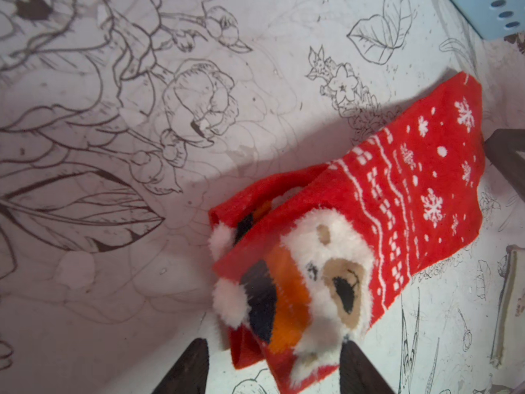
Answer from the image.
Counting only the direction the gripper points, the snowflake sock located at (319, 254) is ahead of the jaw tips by 0.017 m.
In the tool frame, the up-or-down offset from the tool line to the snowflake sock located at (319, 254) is 0.030 m up.
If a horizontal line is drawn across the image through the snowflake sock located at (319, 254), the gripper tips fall below it.
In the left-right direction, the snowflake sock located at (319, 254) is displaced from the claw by 0.016 m to the right.
